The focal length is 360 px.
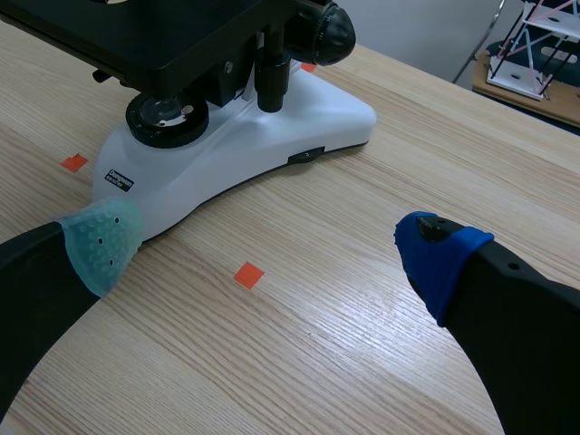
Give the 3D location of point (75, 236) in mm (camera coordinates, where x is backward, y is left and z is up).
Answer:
(-90, 57, -5)

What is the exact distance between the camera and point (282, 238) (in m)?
0.330

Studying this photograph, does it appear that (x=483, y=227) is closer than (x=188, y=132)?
No

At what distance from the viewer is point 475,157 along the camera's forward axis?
16.32 inches

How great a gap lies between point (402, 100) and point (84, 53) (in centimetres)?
38.3

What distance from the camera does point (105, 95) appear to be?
1.343 ft

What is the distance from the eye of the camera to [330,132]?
0.360 meters

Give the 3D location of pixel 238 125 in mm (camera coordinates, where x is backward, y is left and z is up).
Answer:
(-313, 50, 79)

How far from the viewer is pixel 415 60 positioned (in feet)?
4.361

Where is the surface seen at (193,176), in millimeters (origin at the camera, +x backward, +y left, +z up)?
(-290, 84, 32)

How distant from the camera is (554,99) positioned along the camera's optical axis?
38.90 inches

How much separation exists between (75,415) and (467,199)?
39.3 cm

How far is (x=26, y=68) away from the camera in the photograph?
422 millimetres

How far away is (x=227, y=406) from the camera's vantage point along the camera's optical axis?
250 mm

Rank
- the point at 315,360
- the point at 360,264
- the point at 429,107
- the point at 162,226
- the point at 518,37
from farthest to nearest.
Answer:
the point at 518,37
the point at 429,107
the point at 360,264
the point at 162,226
the point at 315,360

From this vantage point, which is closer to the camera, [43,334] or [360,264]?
[43,334]

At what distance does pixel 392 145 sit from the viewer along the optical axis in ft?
1.350

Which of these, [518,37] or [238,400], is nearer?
[238,400]

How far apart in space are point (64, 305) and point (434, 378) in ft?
0.888

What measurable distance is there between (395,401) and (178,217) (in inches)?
8.92

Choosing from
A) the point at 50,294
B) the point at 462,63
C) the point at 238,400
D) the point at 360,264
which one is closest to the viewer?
the point at 50,294

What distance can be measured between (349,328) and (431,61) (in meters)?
1.309

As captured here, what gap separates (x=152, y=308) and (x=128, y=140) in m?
0.138
